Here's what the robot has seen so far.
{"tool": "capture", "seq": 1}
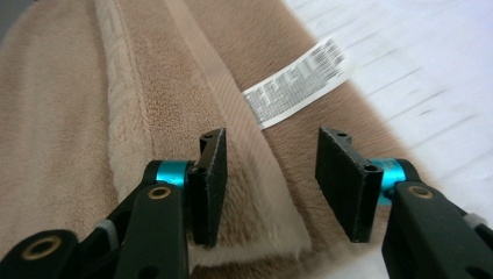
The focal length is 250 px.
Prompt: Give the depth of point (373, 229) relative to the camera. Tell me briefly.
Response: It's roughly 0.094 m from the lens.

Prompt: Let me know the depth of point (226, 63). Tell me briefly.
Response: About 0.183 m from the camera.

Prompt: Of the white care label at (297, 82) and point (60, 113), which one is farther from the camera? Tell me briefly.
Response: Point (60, 113) is farther.

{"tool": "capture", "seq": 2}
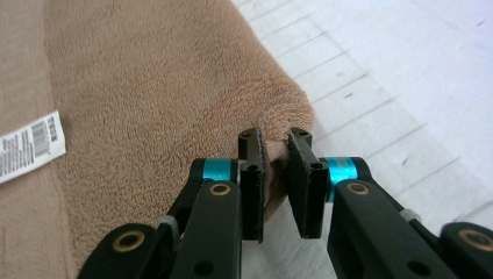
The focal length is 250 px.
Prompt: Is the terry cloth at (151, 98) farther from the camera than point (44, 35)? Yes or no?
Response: No.

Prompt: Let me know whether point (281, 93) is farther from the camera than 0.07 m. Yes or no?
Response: Yes.

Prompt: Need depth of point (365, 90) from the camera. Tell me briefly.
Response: Its depth is about 0.133 m.

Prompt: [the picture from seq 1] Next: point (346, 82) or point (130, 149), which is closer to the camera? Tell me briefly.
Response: Point (130, 149) is in front.

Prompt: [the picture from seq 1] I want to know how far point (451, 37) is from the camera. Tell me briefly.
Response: I'd estimate 0.157 m.

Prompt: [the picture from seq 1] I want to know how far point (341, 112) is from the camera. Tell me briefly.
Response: Maybe 0.147 m.

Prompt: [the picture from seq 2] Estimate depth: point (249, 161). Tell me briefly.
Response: It's about 0.079 m away.

